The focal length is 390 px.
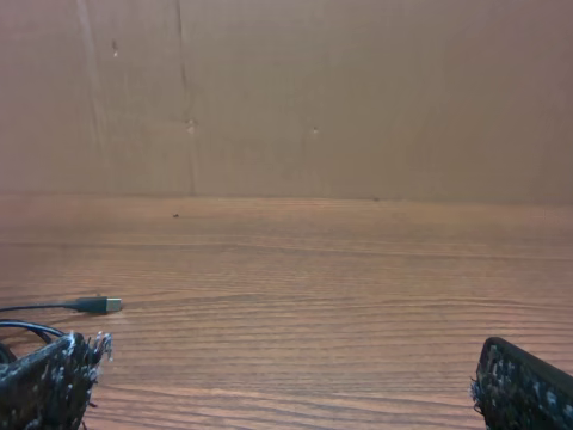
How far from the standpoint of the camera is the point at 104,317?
37.8 cm

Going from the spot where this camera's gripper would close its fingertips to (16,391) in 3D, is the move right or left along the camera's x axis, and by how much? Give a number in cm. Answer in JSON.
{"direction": "left", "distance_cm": 4.8}

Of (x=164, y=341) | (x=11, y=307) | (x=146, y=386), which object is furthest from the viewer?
(x=11, y=307)

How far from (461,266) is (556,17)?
14.32 inches

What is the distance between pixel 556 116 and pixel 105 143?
27.22 inches

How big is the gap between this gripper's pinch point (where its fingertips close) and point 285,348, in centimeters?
26.0

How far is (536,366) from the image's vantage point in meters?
0.075

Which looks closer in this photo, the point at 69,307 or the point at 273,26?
the point at 69,307

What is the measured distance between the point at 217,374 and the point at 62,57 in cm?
51.8

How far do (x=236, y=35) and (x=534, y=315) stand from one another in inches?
19.69

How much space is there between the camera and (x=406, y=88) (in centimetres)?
55.8

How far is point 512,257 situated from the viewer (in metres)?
0.474

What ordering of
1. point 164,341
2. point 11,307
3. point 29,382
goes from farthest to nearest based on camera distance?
1. point 11,307
2. point 164,341
3. point 29,382

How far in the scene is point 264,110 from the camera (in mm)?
584

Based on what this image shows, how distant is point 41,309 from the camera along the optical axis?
1.273ft

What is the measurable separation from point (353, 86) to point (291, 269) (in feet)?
0.946

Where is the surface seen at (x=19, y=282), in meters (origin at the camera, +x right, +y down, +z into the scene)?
(-0.295, 0.075, 0.429)

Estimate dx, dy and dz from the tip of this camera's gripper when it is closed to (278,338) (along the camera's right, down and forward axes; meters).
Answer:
(-0.008, 0.078, 0.258)

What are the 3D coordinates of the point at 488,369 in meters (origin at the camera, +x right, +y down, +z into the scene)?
(0.048, 0.036, 0.090)

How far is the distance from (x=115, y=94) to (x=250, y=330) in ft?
1.413

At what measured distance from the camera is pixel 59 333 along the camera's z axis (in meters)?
0.356

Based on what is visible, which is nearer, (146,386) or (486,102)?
(146,386)

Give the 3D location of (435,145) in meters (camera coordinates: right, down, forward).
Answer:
(0.228, -0.107, 0.590)

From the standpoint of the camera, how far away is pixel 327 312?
38.4 centimetres

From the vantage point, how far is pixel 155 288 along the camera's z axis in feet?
1.376

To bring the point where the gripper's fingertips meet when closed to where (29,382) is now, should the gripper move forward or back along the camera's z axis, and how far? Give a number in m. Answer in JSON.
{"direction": "back", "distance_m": 0.025}

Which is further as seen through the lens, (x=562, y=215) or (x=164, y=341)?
(x=562, y=215)
